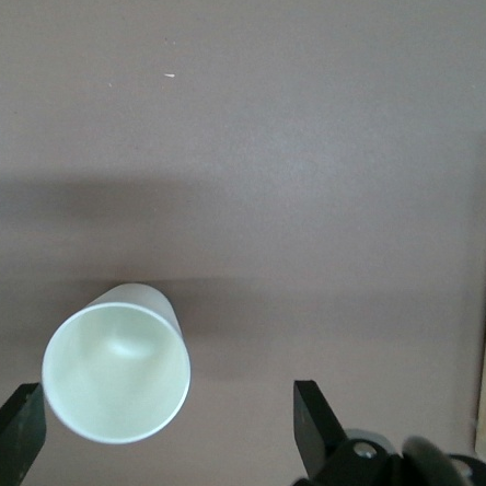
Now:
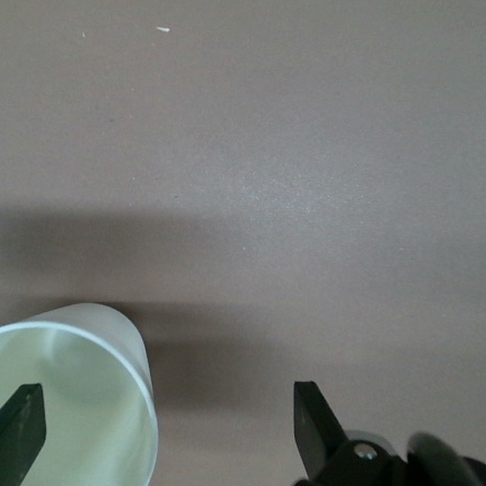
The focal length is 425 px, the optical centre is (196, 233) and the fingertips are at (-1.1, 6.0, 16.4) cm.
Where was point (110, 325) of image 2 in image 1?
[149, 298]
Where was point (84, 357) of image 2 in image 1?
[133, 322]
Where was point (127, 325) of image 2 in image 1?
[161, 298]
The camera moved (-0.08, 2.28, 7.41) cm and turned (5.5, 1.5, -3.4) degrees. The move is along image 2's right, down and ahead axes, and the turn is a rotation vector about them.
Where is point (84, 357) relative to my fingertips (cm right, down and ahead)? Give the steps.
Match in image 1: (133, 322)
Lens distortion: small
With the camera's turn undone = (133, 322) rotated by (-5.5, -1.5, 3.4) degrees = (113, 362)
Shift in x = 113 - 84 = 29 px
Pixels from centre = 113 - 196 = -83 px
Depth = (focal length * move right - pixels from centre * move ahead) / shift = (425 * (-0.08) - (-83) * 7.41) / 29 = (-34 - (-615.03)) / 29 = 581.03 / 29 = 20.0 cm
Right of the camera = (x - centre x) * depth / focal length = (84 - 196) * 20.0 / 425 = -5.3 cm
Down from the camera = (y - centre y) * depth / focal length = (357 - 233) * 20.0 / 425 = 5.8 cm
Offset = (right, down, depth) - fingertips = (-5.3, 5.8, 20.0) - (-1.1, 6.0, 16.4) = (-4.2, -0.2, 3.6) cm
Between the fingers? no
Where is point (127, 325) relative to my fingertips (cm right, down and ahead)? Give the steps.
Match in image 1: (161, 298)
Lens distortion: small
With the camera's turn undone = (161, 298) rotated by (-5.5, -1.5, 3.4) degrees = (144, 338)
Shift in x = 144 - 127 = 17 px
Pixels from centre = 144 - 196 = -52 px
Depth = (focal length * move right - pixels from centre * move ahead) / shift = (425 * (-0.08) - (-52) * 7.41) / 17 = (-34 - (-385.32)) / 17 = 351.32 / 17 = 20.7 cm
Right of the camera = (x - centre x) * depth / focal length = (127 - 196) * 20.7 / 425 = -3.4 cm
Down from the camera = (y - centre y) * depth / focal length = (325 - 233) * 20.7 / 425 = 4.5 cm
Offset = (right, down, depth) - fingertips = (-3.4, 4.5, 20.7) - (-1.1, 6.0, 16.4) = (-2.3, -1.5, 4.3) cm
Between the fingers? no
